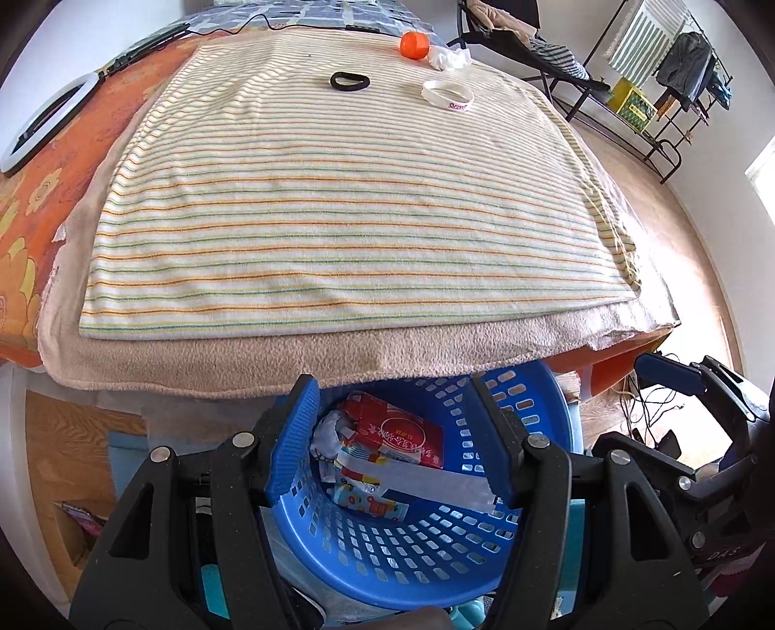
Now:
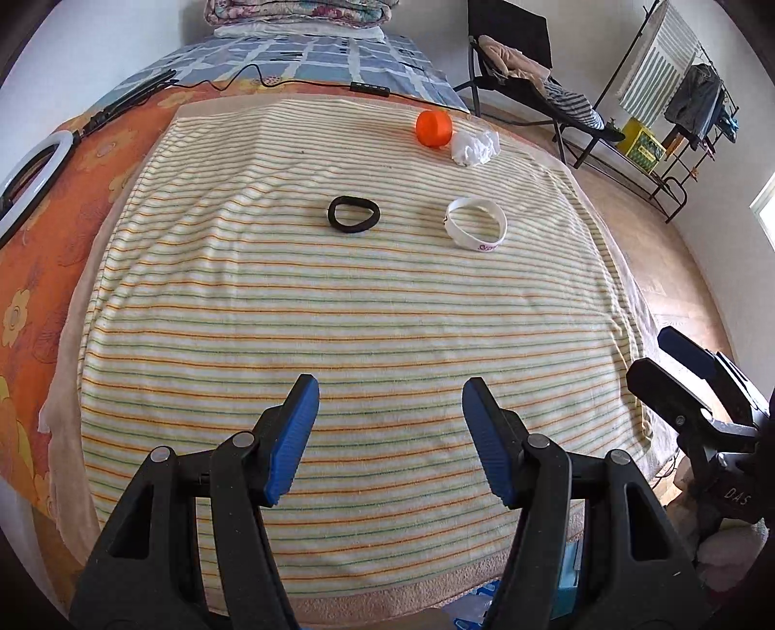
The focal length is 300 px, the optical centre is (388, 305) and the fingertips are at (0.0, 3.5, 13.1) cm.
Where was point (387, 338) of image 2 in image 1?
[374, 136]
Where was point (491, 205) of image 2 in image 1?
[462, 88]
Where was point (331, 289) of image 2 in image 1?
[331, 114]
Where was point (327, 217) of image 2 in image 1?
[329, 82]
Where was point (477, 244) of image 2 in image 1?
[447, 103]
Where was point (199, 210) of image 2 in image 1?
[229, 83]
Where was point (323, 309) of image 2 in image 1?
[325, 121]
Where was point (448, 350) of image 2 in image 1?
[424, 148]
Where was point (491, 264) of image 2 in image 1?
[461, 118]
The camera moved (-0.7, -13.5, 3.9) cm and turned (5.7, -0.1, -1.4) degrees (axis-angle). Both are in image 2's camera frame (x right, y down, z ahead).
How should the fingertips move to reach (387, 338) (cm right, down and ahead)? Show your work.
Same point in image 1: (374, 136)
Lens distortion: too large to triangulate
Depth ≈ 18.9 cm
Right of the camera = (x - centre x) · depth / focal length = (387 - 388) · 18.9 / 300 = -0.1 cm
Down from the camera = (y - centre y) · depth / focal length = (338 - 305) · 18.9 / 300 = 2.1 cm
Offset = (right, down, depth) - fingertips = (-0.1, 2.1, 18.9) - (0.0, 3.5, 13.1) = (-0.1, -1.4, 5.8) cm
Is that point where the fingertips would close? no
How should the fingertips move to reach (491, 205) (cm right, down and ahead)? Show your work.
Same point in image 1: (462, 88)
Lens distortion: too large to triangulate
Depth ≈ 27.6 cm
Right of the camera ≈ 10.3 cm
Down from the camera ≈ -10.1 cm
Offset = (right, down, depth) - fingertips = (10.3, -10.1, 27.6) - (0.0, 3.5, 13.1) = (10.3, -13.6, 14.5) cm
Is that point where the fingertips would close? no
